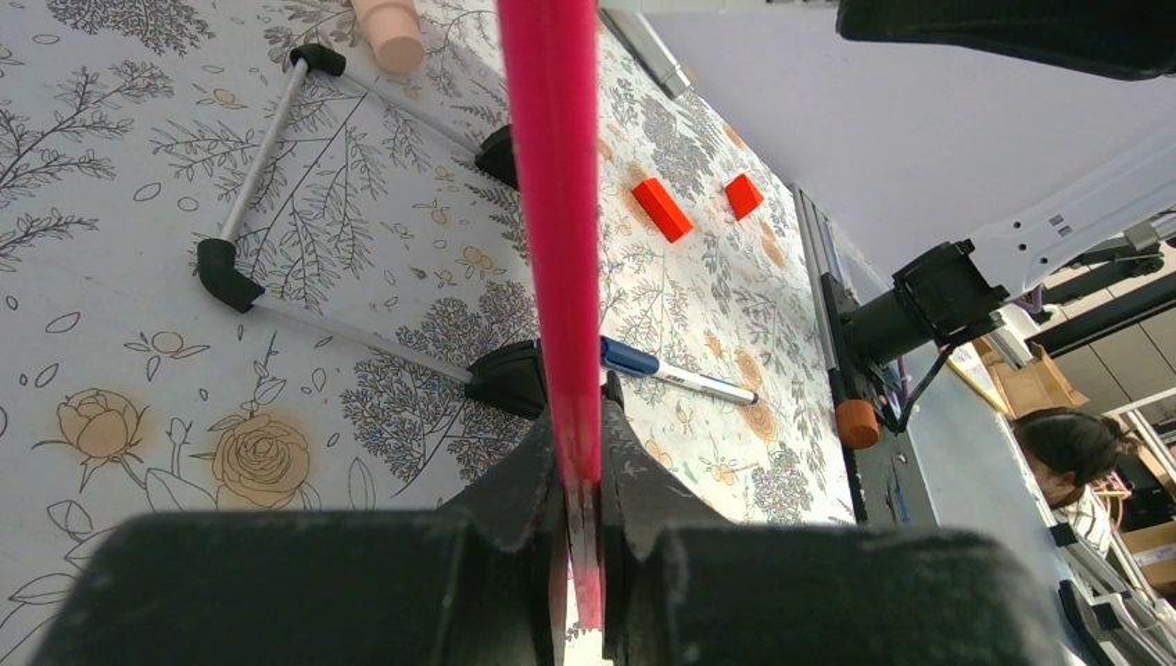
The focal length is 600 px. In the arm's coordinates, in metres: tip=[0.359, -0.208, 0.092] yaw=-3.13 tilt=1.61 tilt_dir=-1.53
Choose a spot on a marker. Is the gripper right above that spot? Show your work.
Marker: at (623, 360)
Spot straight below the gripper: (421, 530)
Error right in the picture ≈ 0.086 m
Error up in the picture ≈ 0.116 m
Picture right, in the arm's axes = (cos(yaw), sin(yaw)) = (cos(-3.13), sin(-3.13)) = (-1.000, -0.012)
Picture up, in the arm's axes = (-sin(yaw), cos(yaw)) = (0.012, -1.000)
Move = error right * picture right + error up * picture up = 0.086 * (-1.000, -0.012) + 0.116 * (0.012, -1.000) = (-0.085, -0.117) m
Goal = tip + move = (0.359, -0.208) + (-0.085, -0.117) = (0.274, -0.325) m
Length of the move = sqrt((-0.085)^2 + (-0.117)^2) = 0.145 m
Lined up (within 0.02 m)? 0.145 >= 0.02, so no
